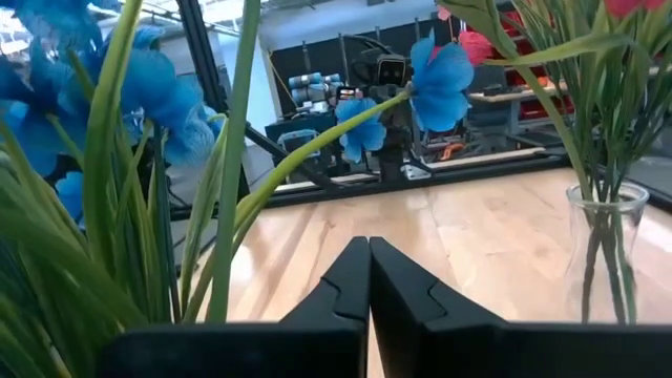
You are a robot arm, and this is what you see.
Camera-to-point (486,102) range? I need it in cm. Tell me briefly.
The estimated depth of point (486,102) from the camera is 328.9 cm.

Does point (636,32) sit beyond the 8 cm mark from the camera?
yes

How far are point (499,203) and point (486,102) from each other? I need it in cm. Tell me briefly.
The 3D distance between point (499,203) and point (486,102) comes to 307.3 cm.

